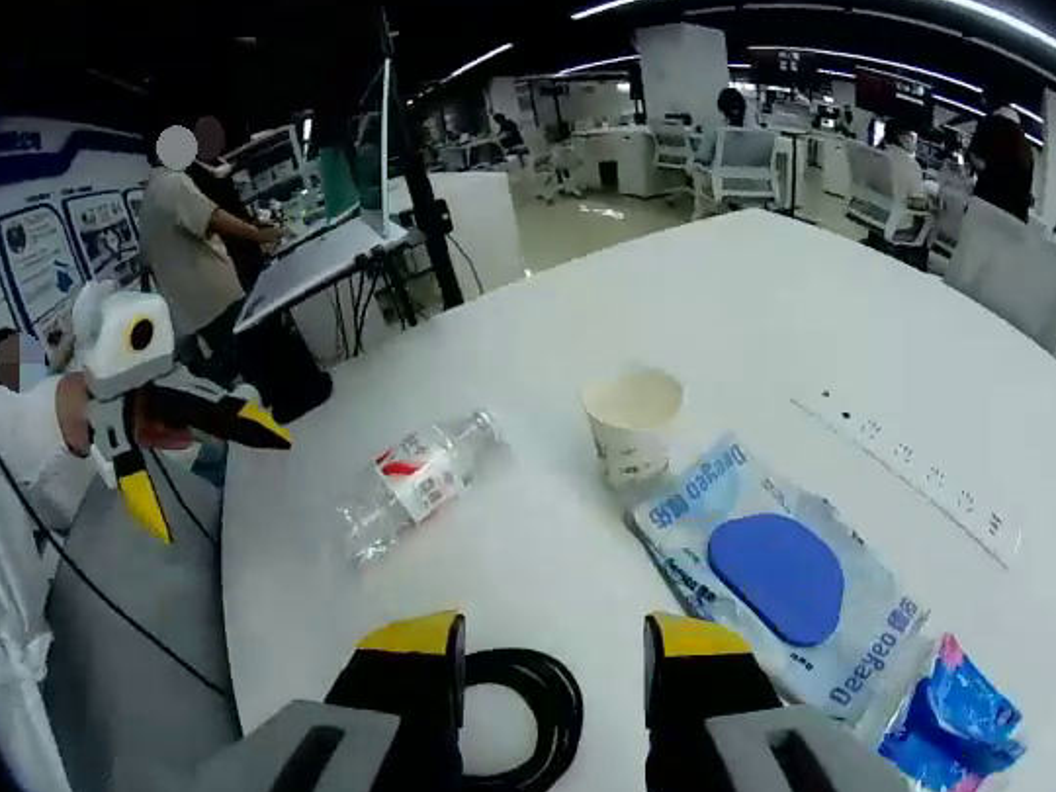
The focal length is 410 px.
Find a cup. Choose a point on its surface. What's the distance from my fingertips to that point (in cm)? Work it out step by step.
Where the fingertips would meet: pixel (579, 599), depth: about 12.8 cm
Cup: pixel (630, 409), depth: about 27.1 cm
Ahead = object depth - fingertip depth = 27.1 - 12.8 = 14.3 cm
Right of the fingertips: about 4.5 cm
Down from the fingertips: about -7.0 cm
Straight-line distance = sqrt(ahead^2 + right^2 + down^2) = sqrt(14.3^2 + 4.5^2 + (-7.0)^2) = 16.5 cm
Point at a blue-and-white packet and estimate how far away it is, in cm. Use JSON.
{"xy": [834, 677], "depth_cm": 16.4}
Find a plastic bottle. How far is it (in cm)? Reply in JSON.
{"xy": [435, 462], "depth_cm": 30.0}
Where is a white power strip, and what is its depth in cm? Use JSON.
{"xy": [865, 433], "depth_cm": 29.8}
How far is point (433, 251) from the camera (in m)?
0.65
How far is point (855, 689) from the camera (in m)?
0.15
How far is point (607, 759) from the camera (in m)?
0.17
